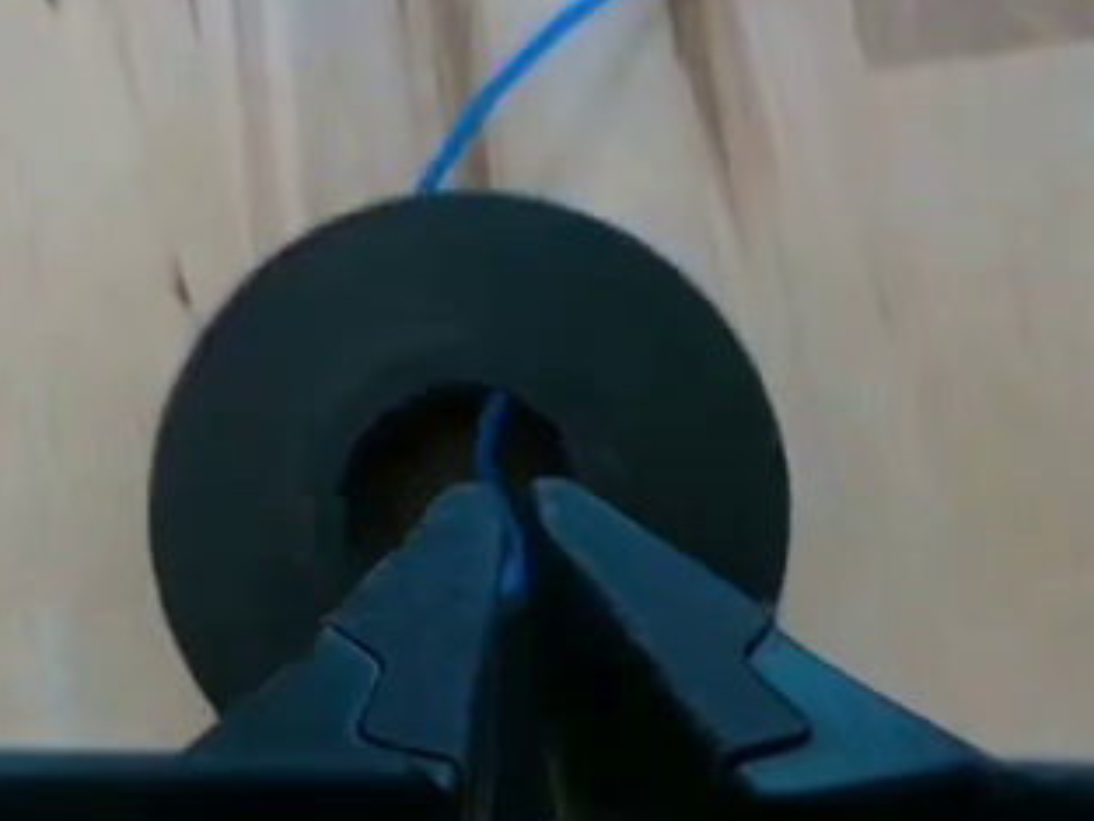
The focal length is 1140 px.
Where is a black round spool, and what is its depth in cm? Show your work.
Location: (452, 295)
Edge pixels: (153, 484), (753, 369)
Span in pixels = sqrt((753 - 153)**2 + (484 - 369)**2) = 611 px
Real span ~ 6.4 cm
Distance from the camera = focal length * real span / span in pixels = 1140 * 6.4 / 611 = 11.9 cm
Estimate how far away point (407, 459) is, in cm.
12.3
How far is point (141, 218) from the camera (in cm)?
16.4
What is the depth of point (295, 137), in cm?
16.4
